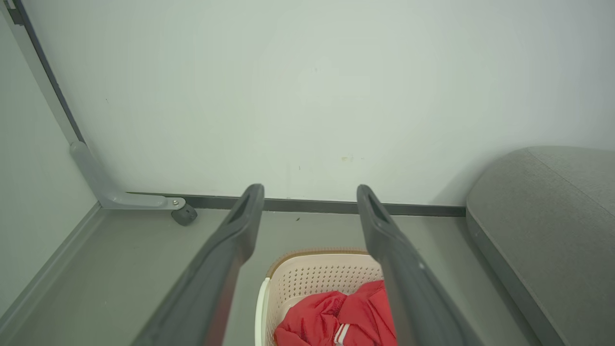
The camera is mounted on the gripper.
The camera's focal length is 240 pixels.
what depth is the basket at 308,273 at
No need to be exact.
The basket at 308,273 is at a depth of 49cm.
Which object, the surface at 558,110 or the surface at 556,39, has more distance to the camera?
Checking the surface at 558,110 against the surface at 556,39, the farther from the camera turns out to be the surface at 558,110.
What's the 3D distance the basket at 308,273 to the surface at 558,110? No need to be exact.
The distance from the basket at 308,273 to the surface at 558,110 is 74cm.
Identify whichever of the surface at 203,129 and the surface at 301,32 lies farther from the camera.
Given the surface at 203,129 and the surface at 301,32, the farther one from the lens is the surface at 203,129.
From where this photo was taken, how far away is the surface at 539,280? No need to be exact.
The distance between the lens and the surface at 539,280 is 46cm.
